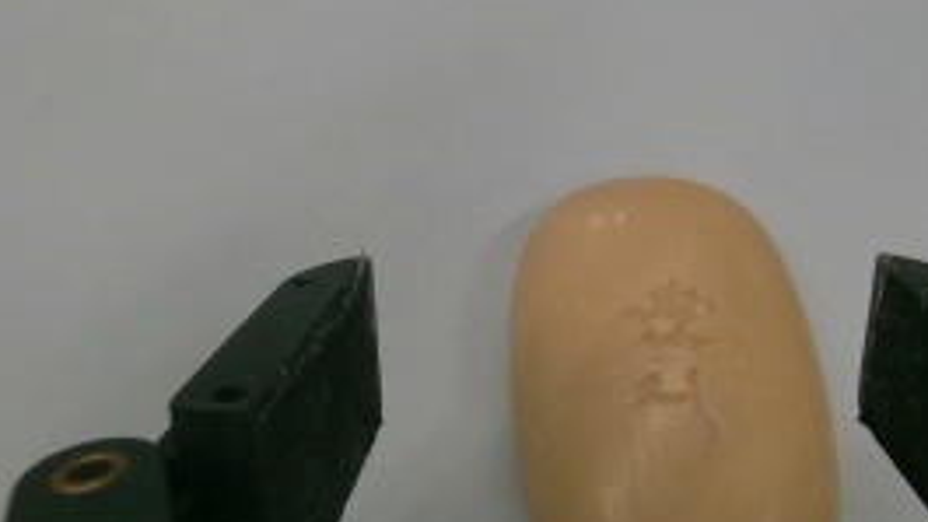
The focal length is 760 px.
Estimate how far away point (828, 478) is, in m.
0.131
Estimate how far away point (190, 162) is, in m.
0.186
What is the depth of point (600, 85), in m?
0.199
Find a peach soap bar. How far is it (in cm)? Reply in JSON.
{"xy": [670, 411], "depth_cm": 13.2}
